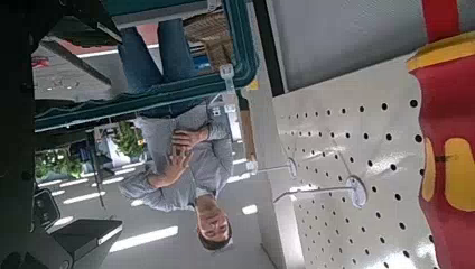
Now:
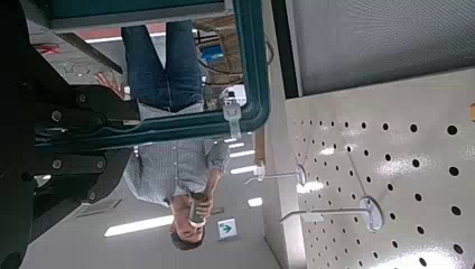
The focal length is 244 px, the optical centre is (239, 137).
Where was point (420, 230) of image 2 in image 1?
[398, 197]
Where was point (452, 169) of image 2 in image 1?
[417, 137]
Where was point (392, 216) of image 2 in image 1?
[374, 190]
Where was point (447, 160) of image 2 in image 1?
[412, 130]
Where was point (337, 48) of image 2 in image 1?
[316, 46]
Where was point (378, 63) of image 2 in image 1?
[352, 55]
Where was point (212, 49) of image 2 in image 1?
[199, 59]
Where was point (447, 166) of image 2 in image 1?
[413, 135]
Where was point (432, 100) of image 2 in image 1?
[397, 80]
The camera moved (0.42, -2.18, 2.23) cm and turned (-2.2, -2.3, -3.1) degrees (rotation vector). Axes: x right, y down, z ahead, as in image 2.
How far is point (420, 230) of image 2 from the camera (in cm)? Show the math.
Match in image 1: (398, 197)
Lens distortion: small
With the camera's turn undone = (398, 197) rotated by (2.2, 2.3, 3.1) degrees = (407, 198)
Parallax in y = 198 − 230 = -32 px
Pixels from centre = 198 − 137 = 61 px
Depth = (focal length × move down − pixels from centre × move ahead) / parallax = (244 × (-2.18) − 61 × 2.23) / (-32) = (-531.92 − 136.03) / (-32) = -667.95 / (-32) = 20.9 cm
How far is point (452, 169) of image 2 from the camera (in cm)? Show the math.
Match in image 1: (417, 137)
Lens distortion: small
With the camera's turn undone = (417, 137) rotated by (2.2, 2.3, 3.1) degrees = (432, 138)
Parallax in y = 138 − 169 = -31 px
Pixels from centre = 138 − 137 = 1 px
Depth = (focal length × move down − pixels from centre × move ahead) / parallax = (244 × (-2.18) − 1 × 2.23) / (-31) = (-531.92 − 2.23) / (-31) = -534.15 / (-31) = 17.2 cm
